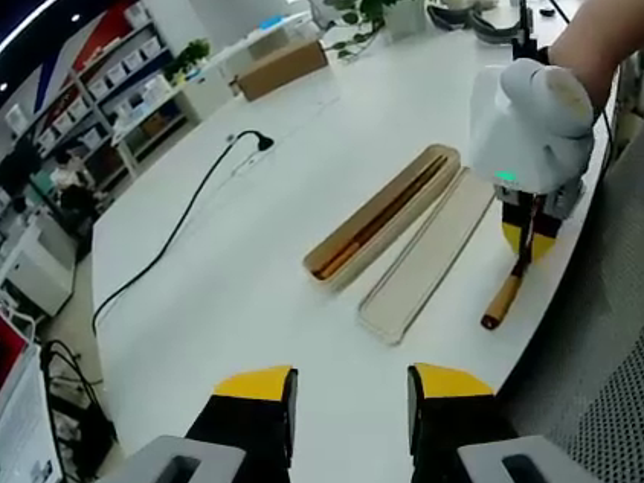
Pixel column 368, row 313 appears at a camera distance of 0.31 m.
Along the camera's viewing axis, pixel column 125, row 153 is 2.91 m out.
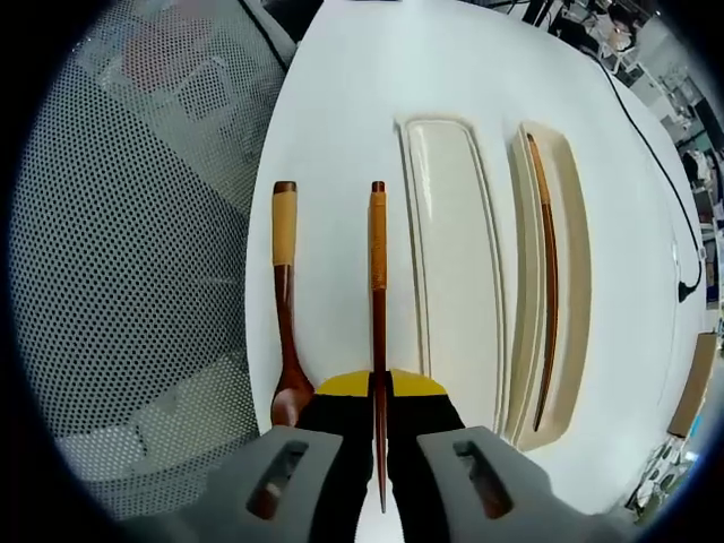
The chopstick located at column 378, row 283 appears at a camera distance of 0.13 m.
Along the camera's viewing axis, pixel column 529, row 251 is 0.13 m out.
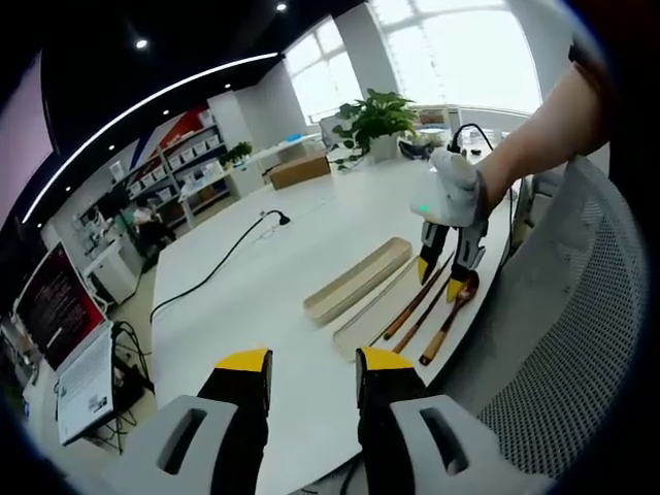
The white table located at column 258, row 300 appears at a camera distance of 0.44 m.
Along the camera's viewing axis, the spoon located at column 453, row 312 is 0.28 m out.
